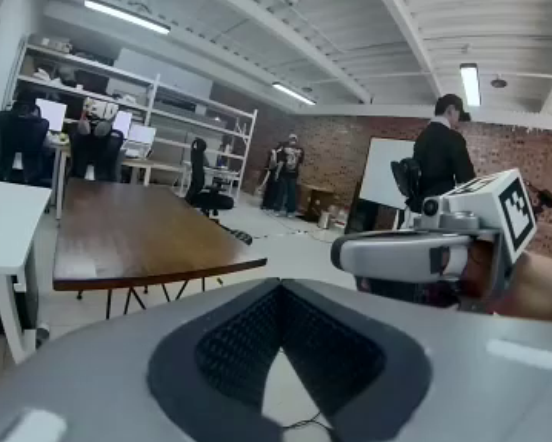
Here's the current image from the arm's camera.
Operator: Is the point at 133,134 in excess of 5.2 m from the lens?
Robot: nope
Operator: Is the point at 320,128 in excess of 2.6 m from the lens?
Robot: yep
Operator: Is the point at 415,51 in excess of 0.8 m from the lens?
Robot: yep
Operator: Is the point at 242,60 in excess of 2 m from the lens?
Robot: yep
